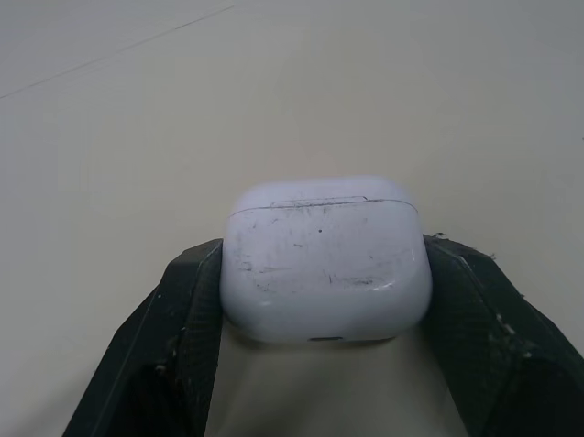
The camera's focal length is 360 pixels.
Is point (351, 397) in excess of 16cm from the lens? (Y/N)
N.

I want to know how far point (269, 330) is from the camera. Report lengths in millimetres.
Approximately 79mm.

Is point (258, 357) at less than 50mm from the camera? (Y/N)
N.

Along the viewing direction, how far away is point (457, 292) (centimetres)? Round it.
Approximately 7cm.

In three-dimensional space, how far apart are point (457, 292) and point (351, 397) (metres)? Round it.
Approximately 0.04m.

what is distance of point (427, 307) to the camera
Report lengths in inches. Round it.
Approximately 3in.

